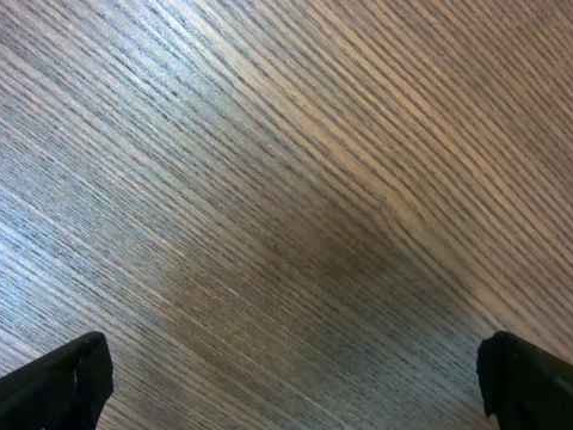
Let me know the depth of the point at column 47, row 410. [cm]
7.4 centimetres
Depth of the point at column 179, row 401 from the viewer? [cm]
12.5 centimetres
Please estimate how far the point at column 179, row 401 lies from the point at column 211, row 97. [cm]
9.6 centimetres
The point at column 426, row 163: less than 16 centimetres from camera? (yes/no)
Yes
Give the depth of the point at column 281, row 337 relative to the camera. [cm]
12.4 centimetres
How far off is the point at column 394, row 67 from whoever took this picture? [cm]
11.6 centimetres
